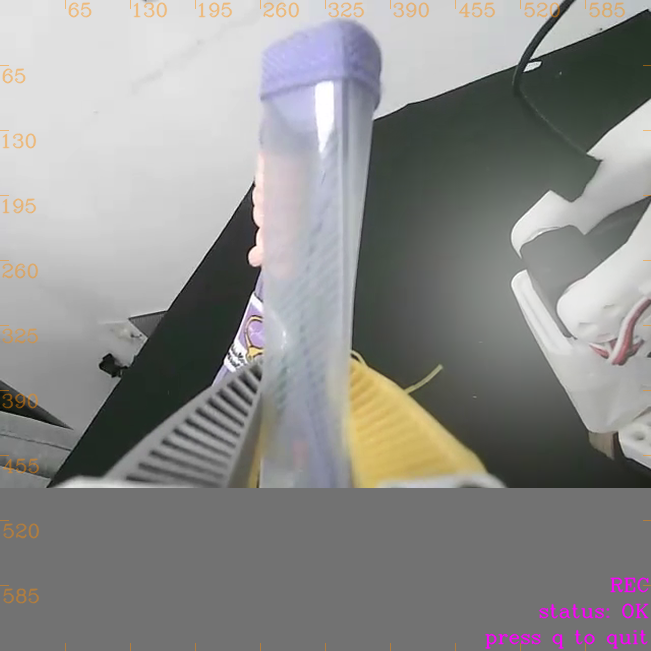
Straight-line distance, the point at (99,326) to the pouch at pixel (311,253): 203 centimeters.
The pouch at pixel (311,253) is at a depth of 12 centimeters.
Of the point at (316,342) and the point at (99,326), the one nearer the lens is the point at (316,342).
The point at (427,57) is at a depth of 76 centimeters.
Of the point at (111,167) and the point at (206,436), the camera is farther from the point at (111,167).
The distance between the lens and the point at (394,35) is 75 centimeters.
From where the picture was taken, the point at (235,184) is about 115 centimeters away.
